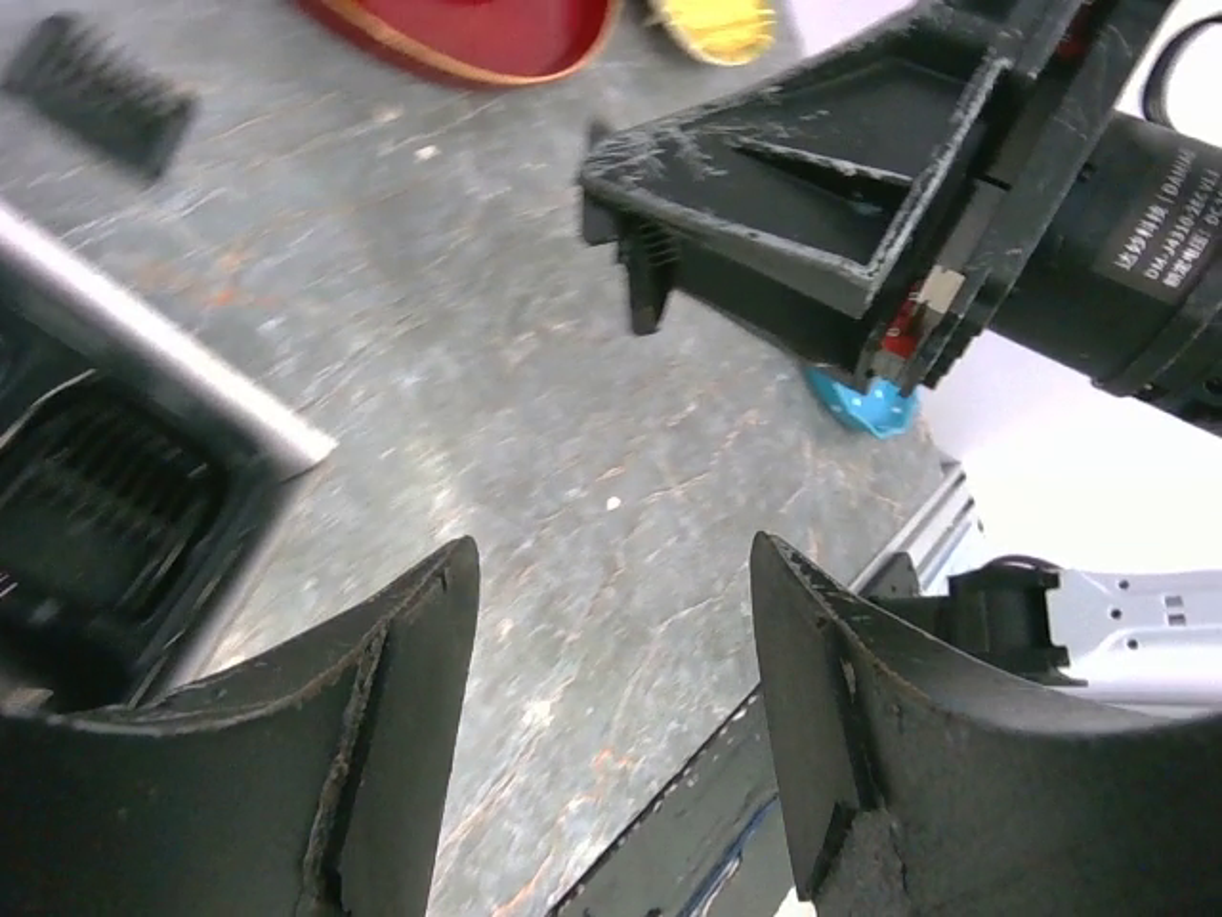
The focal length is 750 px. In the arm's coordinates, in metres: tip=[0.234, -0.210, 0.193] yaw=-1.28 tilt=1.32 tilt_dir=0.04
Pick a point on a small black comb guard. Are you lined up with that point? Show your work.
Small black comb guard: pixel (83, 86)
Spot straight below the gripper: (273, 631)
Error right in the image ≈ -0.096 m
Error up in the image ≈ 0.173 m
Image right, in the arm's axes = (cos(yaw), sin(yaw)) = (cos(-1.28), sin(-1.28)) = (0.287, -0.958)
Image up, in the arm's axes = (-sin(yaw), cos(yaw)) = (0.958, 0.287)
Move = error right · image right + error up · image up = -0.096 · (0.287, -0.958) + 0.173 · (0.958, 0.287) = (0.138, 0.142) m
Target = tip + move = (0.234, -0.210) + (0.138, 0.142) = (0.372, -0.068) m
Length of the move = √(0.138² + 0.142²) = 0.198 m
Lined up (within 0.02 m)? 0.198 ≥ 0.02, so no
